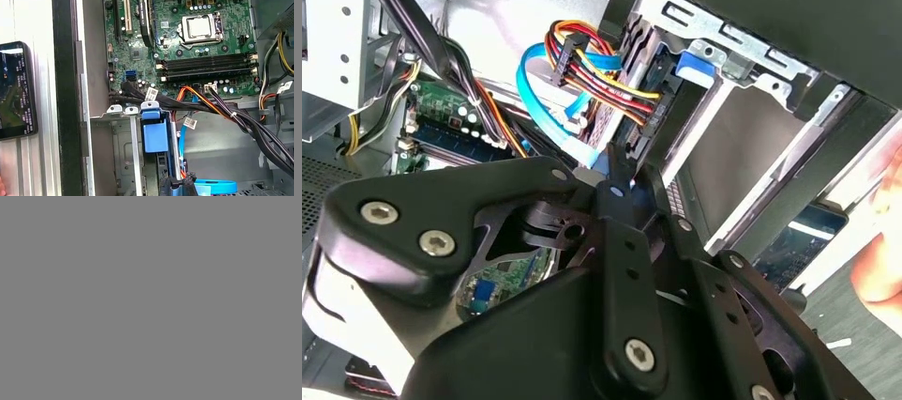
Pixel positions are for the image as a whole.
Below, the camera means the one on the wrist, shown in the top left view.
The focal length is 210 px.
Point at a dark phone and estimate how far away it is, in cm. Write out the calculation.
Position in the image: (13, 89)
Edges: (16, 41), (16, 137)
Size in pixels = 137 − 41 = 96 px
True size ≈ 16.6 cm
Distance from the camera = focal length × true size ÷ size in pixels = 210 × 16.6 ÷ 96 = 36.3 cm
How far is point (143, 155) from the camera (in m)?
0.199
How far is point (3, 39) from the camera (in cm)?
37.6
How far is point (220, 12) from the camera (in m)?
0.350
